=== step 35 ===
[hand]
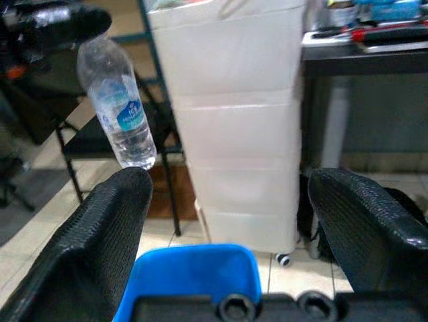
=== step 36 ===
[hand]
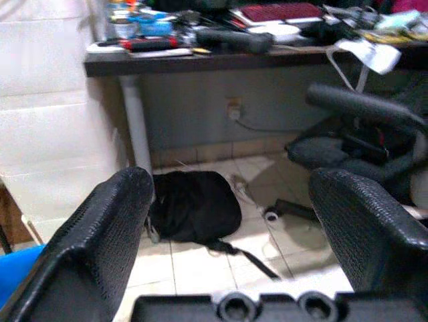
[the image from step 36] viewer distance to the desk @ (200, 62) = 587 mm
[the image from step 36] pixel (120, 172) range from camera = 91 mm
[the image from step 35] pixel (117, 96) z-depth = 311 mm
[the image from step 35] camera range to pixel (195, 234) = 1021 mm
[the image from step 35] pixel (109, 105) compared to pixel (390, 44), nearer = pixel (109, 105)
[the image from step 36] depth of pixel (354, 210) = 74 mm
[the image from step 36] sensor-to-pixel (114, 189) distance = 77 mm
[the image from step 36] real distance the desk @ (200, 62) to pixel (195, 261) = 647 mm
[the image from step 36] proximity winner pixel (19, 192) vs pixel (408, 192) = pixel (408, 192)
